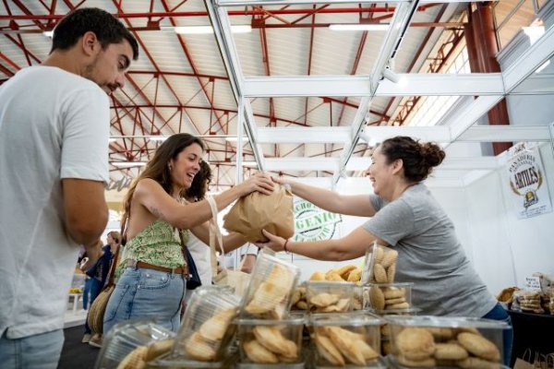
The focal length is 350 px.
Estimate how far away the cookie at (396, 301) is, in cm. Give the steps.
Opposite edges: (385, 303), (406, 299)
Real span ≈ 6.8 cm
Span in pixels = √((406 − 385)² + (303 − 299)²) = 21 px
Depth = focal length × real span / span in pixels = 350 × 6.8 / 21 = 113.3 cm
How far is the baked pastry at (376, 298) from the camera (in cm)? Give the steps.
Opposite edges: (375, 285), (378, 310)
Real span ≈ 8.0 cm
Span in pixels = √((378 − 375)² + (310 − 285)²) = 25 px
Depth = focal length × real span / span in pixels = 350 × 8.0 / 25 = 112.0 cm
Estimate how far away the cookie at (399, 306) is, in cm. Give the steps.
Opposite edges: (385, 307), (410, 306)
Real span ≈ 7.7 cm
Span in pixels = √((410 − 385)² + (307 − 306)²) = 25 px
Depth = focal length × real span / span in pixels = 350 × 7.7 / 25 = 107.8 cm
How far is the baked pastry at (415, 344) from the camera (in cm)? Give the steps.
Opposite edges: (395, 344), (435, 344)
Real span ≈ 8.4 cm
Span in pixels = 435 − 395 = 40 px
Depth = focal length × real span / span in pixels = 350 × 8.4 / 40 = 73.5 cm
